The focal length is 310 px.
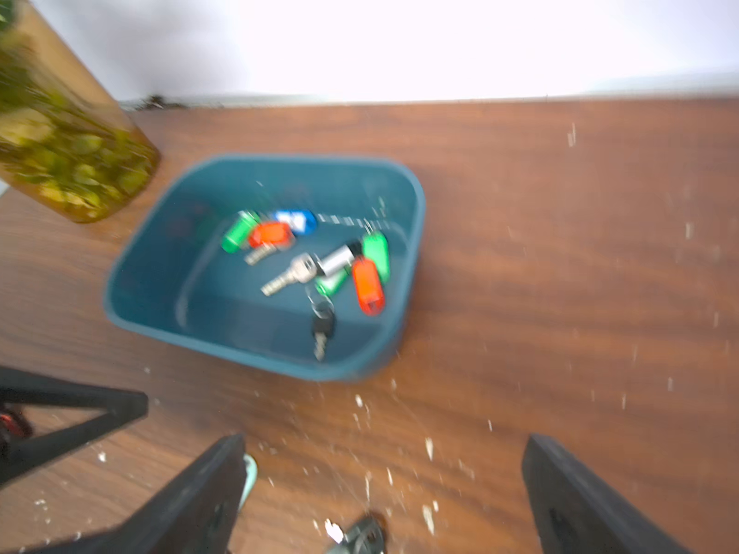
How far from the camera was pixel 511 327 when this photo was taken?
0.787ft

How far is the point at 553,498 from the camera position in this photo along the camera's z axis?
0.079 meters

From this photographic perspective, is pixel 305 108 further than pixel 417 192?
Yes

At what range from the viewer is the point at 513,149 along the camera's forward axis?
333 millimetres

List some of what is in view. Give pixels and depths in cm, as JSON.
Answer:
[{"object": "amber vase", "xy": [34, 119], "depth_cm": 33.0}]

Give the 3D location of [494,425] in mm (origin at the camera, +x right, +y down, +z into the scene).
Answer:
(85, 94, 211)

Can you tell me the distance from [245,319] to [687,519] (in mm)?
329

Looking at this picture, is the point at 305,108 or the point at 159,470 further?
the point at 305,108

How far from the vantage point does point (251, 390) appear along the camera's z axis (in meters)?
0.259

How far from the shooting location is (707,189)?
26.3 centimetres

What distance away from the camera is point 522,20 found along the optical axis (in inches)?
12.61

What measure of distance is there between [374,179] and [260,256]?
143 millimetres

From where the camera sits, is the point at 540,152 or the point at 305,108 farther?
the point at 305,108

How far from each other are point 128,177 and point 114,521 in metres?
0.377

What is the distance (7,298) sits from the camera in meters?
0.394

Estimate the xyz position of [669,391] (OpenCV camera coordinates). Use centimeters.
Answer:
(19.3, 6.9, 20.0)

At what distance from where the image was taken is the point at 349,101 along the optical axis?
0.444 m

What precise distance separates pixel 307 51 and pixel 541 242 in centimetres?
36.3
